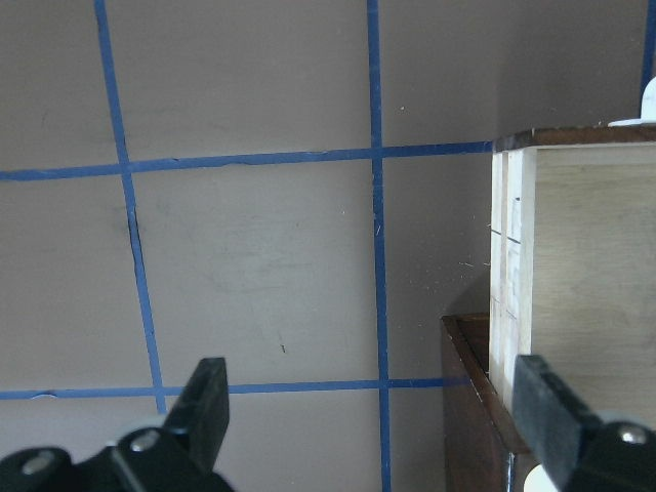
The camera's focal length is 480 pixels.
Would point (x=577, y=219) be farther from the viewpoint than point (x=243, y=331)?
No.
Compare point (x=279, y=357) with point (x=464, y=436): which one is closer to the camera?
Point (x=464, y=436).
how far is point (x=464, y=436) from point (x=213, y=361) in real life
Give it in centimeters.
32.1 centimetres.
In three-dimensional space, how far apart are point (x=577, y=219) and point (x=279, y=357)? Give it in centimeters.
30.8 centimetres.
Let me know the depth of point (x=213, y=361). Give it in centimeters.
14.2 centimetres.
